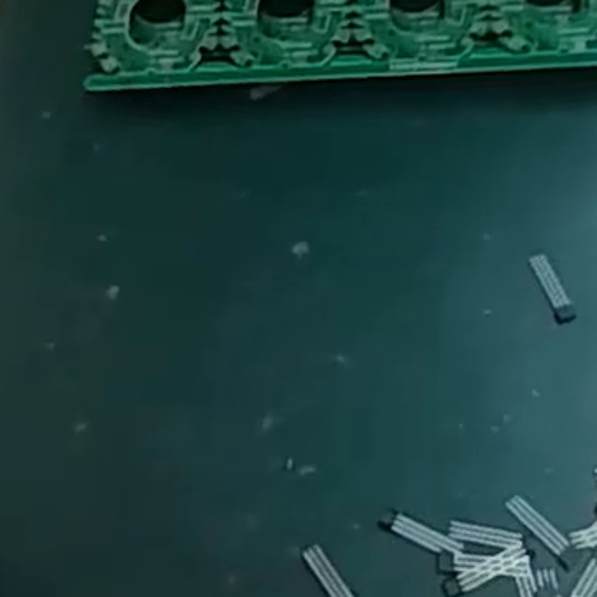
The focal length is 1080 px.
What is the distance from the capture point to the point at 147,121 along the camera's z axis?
27.5 centimetres

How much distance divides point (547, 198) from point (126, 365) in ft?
0.345

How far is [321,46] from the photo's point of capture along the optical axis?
27.1 cm

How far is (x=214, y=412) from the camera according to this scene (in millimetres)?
239

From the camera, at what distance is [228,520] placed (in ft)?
0.749

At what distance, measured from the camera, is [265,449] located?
0.234m

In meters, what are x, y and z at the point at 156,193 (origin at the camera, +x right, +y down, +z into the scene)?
(-0.035, -0.026, 0.266)

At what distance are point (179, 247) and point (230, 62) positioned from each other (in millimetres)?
52

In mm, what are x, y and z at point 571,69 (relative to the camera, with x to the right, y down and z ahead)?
(67, -56, 262)

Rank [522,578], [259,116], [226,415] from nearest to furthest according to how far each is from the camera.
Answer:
[522,578]
[226,415]
[259,116]

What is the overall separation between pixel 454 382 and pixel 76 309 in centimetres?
9.1

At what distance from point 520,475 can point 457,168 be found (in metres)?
0.076

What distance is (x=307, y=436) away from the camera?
234 mm

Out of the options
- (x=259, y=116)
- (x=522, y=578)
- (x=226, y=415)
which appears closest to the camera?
(x=522, y=578)

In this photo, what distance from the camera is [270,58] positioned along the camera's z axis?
27.1 cm

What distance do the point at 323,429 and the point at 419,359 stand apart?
0.027m

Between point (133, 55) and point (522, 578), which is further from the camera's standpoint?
point (133, 55)

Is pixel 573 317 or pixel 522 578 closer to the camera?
pixel 522 578

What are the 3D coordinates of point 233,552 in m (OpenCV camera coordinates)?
(-0.013, 0.053, 0.225)

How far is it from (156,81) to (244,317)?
0.070 meters

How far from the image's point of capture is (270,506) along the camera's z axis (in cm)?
22.8

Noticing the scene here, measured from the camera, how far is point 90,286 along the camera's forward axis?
258 millimetres

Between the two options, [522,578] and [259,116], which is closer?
[522,578]
